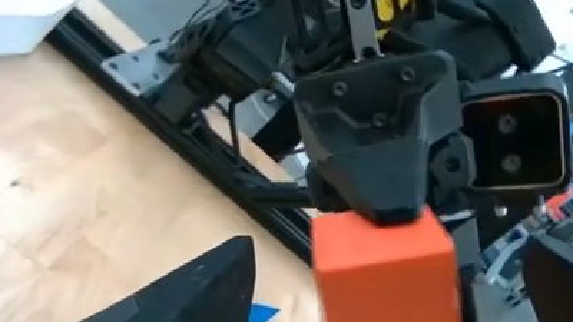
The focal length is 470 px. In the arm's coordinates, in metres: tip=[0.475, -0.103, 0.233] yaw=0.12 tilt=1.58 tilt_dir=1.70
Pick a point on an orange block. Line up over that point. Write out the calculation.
Orange block: pixel (386, 268)
Spot straight below the gripper: (386, 262)
Error right in the image ≈ -0.003 m
Error up in the image ≈ -0.008 m
Image right, in the arm's axes = (cos(yaw), sin(yaw)) = (cos(0.12), sin(0.12)) = (0.993, 0.120)
Image up, in the arm's axes = (-sin(yaw), cos(yaw)) = (-0.120, 0.993)
Move = error right × image right + error up × image up = -0.003 × (0.993, 0.120) + (-0.008) × (-0.120, 0.993) = (-0.002, -0.008) m
Target = tip + move = (0.475, -0.103) + (-0.002, -0.008) = (0.473, -0.111) m
Length of the move = √((-0.002)² + (-0.008)²) = 0.008 m
Lined up before moving (within 0.02 m)? 0.008 < 0.02, so yes
